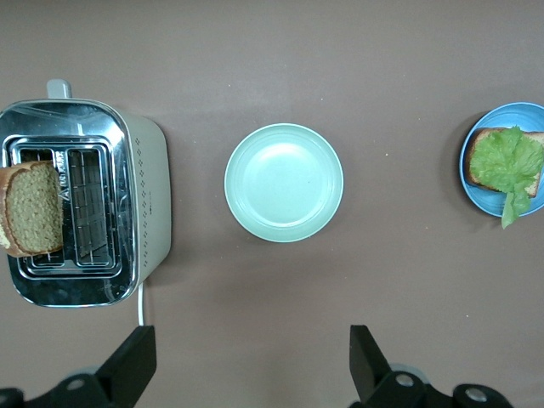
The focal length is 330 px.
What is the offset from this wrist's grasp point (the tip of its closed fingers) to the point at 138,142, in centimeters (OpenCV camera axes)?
(-16.1, -14.4, 24.8)

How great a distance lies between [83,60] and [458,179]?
67.1cm

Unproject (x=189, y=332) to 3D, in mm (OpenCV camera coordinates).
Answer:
(-157, 231, 606)

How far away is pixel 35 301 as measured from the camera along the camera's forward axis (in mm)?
395

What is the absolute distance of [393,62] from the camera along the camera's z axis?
1.818 feet

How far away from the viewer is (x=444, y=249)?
23.96 inches

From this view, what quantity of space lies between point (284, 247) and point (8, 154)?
1.347ft

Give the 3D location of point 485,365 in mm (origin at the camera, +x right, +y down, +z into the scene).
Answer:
(420, 313, 650)

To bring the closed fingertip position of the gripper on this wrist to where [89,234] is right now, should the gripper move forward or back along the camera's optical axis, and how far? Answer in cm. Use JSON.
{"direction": "forward", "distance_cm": 24.0}

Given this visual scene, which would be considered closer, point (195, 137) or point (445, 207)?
point (195, 137)

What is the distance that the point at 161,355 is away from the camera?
2.002ft

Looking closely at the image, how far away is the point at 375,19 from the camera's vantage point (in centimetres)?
54.3

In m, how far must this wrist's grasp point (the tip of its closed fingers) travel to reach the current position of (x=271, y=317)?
0.47

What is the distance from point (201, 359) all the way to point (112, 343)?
166 mm

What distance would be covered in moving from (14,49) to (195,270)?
1.507ft

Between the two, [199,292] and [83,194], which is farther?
[199,292]

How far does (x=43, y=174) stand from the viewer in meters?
0.37

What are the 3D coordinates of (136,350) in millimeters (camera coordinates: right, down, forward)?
(-55, 57, 130)

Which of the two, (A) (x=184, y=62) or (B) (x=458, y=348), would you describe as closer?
(A) (x=184, y=62)

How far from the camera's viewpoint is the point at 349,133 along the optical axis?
22.37 inches

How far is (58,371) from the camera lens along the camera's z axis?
604 millimetres

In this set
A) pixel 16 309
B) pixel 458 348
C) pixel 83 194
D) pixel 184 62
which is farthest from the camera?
pixel 458 348

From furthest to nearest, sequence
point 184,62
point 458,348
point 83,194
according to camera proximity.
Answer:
1. point 458,348
2. point 184,62
3. point 83,194

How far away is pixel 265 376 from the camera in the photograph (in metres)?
0.63

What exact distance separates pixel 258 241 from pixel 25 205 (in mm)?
342

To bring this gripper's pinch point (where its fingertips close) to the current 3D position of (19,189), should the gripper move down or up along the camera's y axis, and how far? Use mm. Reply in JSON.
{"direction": "up", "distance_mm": 82}

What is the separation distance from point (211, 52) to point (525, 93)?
1.801 feet
